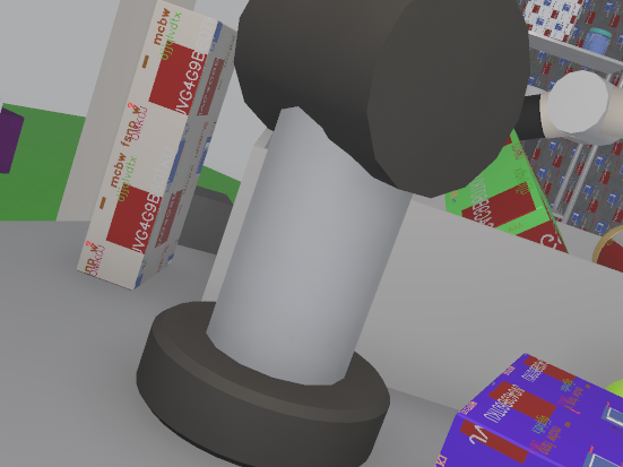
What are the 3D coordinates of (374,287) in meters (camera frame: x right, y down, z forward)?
(0.031, 0.026, 0.366)

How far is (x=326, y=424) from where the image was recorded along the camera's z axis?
333 mm

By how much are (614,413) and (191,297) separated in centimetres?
30.0

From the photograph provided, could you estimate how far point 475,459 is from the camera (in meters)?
0.257

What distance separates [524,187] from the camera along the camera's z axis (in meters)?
0.548

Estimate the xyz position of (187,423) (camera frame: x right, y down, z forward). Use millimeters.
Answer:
(-54, 83, 335)

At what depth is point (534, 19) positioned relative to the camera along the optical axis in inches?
99.17

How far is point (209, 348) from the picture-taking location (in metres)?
0.357

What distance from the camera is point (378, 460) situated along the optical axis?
0.385 m

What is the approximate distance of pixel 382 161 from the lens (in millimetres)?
311

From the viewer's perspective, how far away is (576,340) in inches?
19.24

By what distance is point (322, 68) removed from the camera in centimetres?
31.7

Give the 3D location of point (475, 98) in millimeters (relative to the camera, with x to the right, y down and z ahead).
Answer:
(72, -59, 330)
